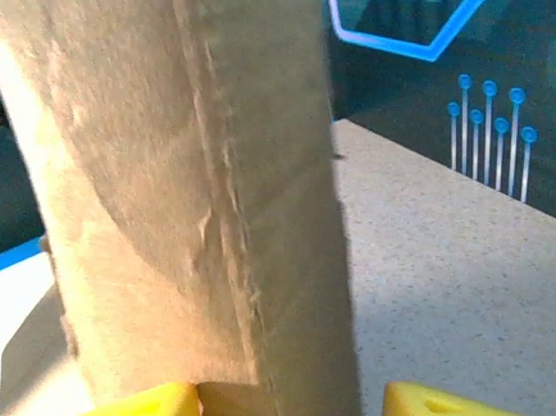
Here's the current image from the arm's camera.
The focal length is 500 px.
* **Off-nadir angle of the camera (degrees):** 58
